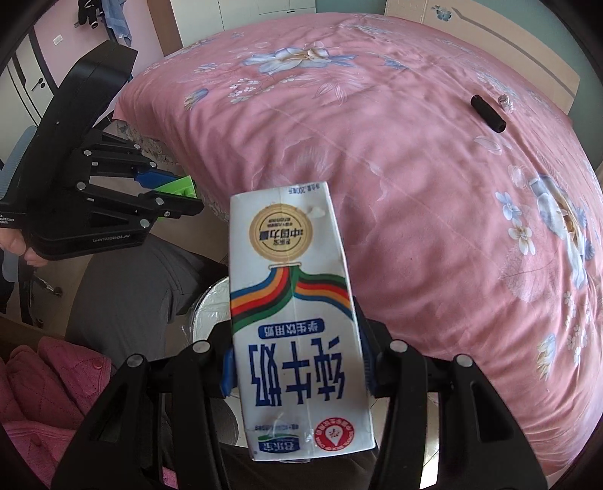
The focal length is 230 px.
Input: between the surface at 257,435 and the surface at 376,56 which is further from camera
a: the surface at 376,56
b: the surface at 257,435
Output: a
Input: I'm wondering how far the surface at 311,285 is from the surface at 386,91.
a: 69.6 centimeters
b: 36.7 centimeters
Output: b
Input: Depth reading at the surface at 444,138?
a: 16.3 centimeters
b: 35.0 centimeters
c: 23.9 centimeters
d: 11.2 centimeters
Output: c
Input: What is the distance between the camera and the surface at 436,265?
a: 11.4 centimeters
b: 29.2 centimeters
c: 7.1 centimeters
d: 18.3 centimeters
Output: d
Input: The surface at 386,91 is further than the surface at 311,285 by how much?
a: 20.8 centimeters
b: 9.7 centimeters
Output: a
